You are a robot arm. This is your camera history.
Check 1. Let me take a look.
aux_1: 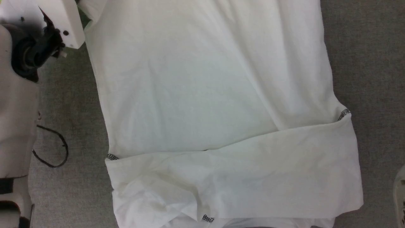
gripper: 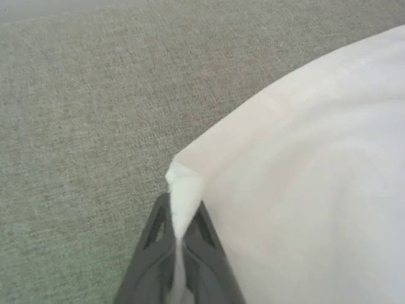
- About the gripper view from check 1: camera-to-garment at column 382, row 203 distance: 12 cm
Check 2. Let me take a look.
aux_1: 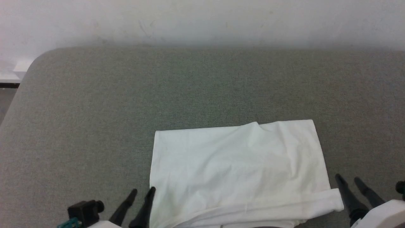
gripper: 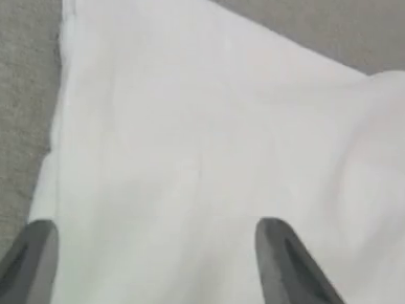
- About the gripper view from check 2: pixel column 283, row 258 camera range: 9 cm
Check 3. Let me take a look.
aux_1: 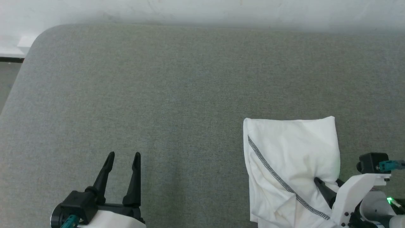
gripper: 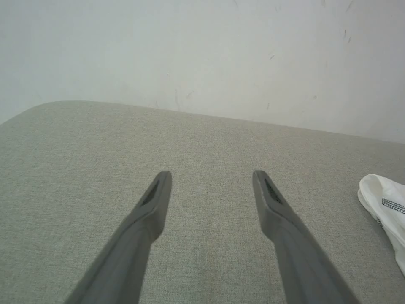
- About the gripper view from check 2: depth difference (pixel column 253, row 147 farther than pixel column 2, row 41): 3 cm
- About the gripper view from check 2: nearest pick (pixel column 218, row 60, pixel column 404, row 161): pixel column 218, row 60
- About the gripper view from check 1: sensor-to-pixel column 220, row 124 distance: 13 cm
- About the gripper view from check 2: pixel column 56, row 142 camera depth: 17 cm
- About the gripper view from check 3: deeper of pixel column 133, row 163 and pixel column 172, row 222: pixel column 133, row 163
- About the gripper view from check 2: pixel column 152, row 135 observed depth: 19 cm
